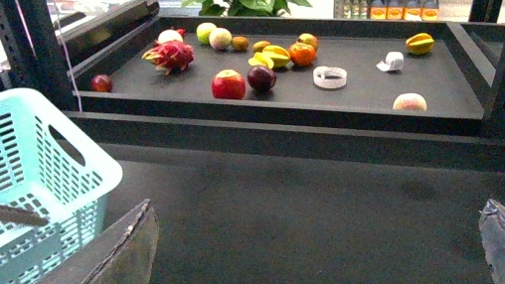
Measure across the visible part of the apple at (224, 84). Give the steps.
Actual span ≈ 8.9 cm
Endpoints: (212, 84), (245, 84)
Span in pixels = 245 - 212 = 33 px
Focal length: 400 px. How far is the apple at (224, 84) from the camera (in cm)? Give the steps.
Depth = focal length * actual span / span in pixels = 400 * 8.9 / 33 = 107.9 cm
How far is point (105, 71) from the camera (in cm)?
125.0
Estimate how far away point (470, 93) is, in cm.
109.6
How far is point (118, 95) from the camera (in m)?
1.00
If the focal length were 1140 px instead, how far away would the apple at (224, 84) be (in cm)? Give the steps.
Depth = focal length * actual span / span in pixels = 1140 * 8.9 / 33 = 307.5 cm
